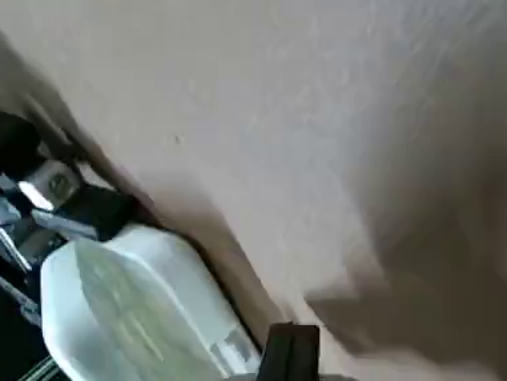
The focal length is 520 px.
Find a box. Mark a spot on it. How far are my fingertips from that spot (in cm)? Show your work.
Where the fingertips would meet: at (298, 348), depth ≈ 15.6 cm
Box: at (132, 317), depth ≈ 20.3 cm
Forward = object depth - fingertip depth = 20.3 - 15.6 = 4.7 cm
Right of the fingertips ≈ -6.8 cm
Down from the fingertips ≈ 0.5 cm
Distance = √(forward² + right² + down²) = √(4.7² + (-6.8)² + 0.5²) = 8.3 cm
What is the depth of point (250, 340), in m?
0.20
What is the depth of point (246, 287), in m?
0.18
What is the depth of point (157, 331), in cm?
20.7
